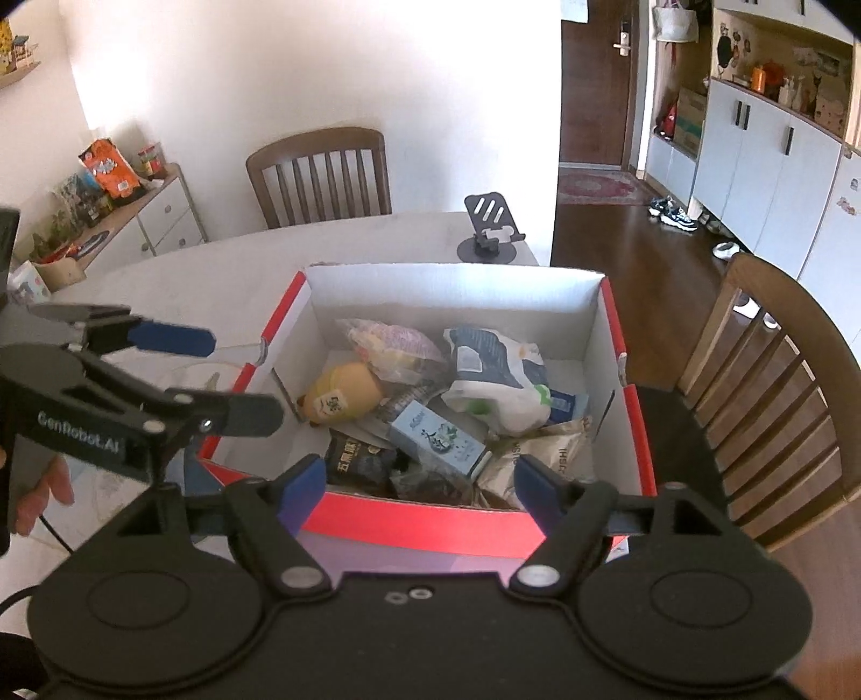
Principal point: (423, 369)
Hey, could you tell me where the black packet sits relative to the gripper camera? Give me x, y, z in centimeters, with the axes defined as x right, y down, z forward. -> (-4.6, 7.0, 30.3)
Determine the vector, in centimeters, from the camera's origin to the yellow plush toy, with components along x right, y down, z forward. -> (-6.3, 2.3, 32.5)
